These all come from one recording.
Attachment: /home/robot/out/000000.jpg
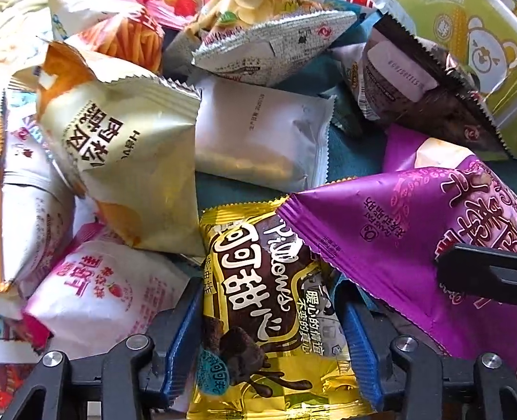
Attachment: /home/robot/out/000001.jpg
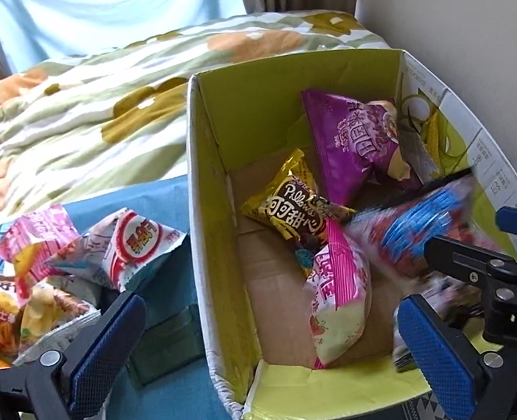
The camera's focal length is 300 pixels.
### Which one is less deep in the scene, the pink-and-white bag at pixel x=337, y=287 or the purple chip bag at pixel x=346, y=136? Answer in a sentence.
Of the pink-and-white bag at pixel x=337, y=287 and the purple chip bag at pixel x=346, y=136, nearest the camera position is the pink-and-white bag.

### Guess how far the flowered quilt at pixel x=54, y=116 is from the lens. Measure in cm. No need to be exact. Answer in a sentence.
The range from the camera to the flowered quilt at pixel x=54, y=116 is 78 centimetres.

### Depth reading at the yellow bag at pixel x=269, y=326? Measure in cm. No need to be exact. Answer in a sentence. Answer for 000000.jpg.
Seen from the camera, the yellow bag at pixel x=269, y=326 lies at a depth of 11 centimetres.

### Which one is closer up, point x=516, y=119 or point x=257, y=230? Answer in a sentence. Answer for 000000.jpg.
In the depth comparison of point x=516, y=119 and point x=257, y=230, the closer one is point x=257, y=230.

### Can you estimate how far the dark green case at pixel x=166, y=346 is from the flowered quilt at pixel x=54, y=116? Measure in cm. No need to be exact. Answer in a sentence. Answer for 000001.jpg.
distance from the flowered quilt at pixel x=54, y=116 to the dark green case at pixel x=166, y=346 is roughly 88 centimetres

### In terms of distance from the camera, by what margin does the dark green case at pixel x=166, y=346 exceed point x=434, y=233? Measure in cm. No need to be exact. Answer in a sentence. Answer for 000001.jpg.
The front-to-back separation from point x=434, y=233 back to the dark green case at pixel x=166, y=346 is 11 centimetres.

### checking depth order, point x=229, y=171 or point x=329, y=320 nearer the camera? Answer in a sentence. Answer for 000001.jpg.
Of point x=229, y=171 and point x=329, y=320, the shallower in depth is point x=329, y=320.

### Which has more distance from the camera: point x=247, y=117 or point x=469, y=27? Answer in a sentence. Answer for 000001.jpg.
Given point x=469, y=27 and point x=247, y=117, the farther one from the lens is point x=469, y=27.

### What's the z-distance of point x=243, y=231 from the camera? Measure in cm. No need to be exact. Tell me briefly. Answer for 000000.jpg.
The depth of point x=243, y=231 is 13 centimetres.

